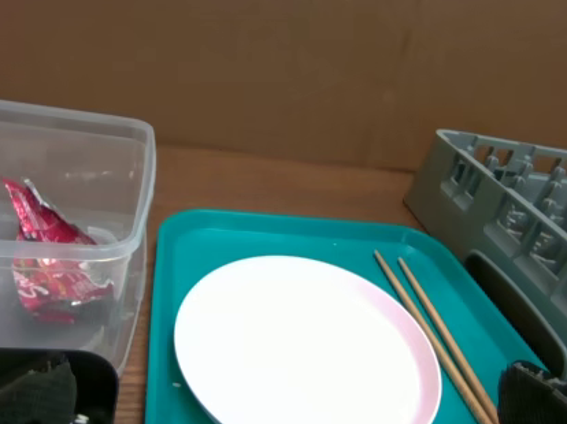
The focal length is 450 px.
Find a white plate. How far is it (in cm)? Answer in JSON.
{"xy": [310, 368], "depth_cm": 31.1}
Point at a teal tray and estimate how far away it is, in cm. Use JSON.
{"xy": [210, 238], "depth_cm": 42.3}
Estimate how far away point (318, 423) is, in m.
0.28
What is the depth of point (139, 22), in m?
0.51
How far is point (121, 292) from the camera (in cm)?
24.0
